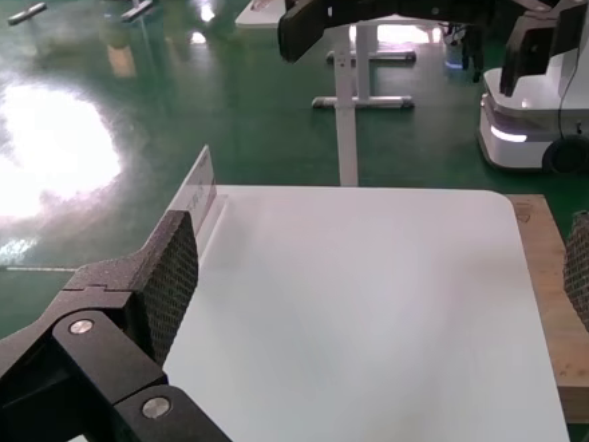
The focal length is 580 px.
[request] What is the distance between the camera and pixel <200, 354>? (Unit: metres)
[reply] 0.701 m
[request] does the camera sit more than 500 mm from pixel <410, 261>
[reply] yep
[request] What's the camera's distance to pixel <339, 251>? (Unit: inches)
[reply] 33.1 in
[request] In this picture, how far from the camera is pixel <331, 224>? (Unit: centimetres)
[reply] 89.3 cm
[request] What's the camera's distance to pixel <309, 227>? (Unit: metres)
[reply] 0.892 m
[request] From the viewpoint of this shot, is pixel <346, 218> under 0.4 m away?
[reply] nope
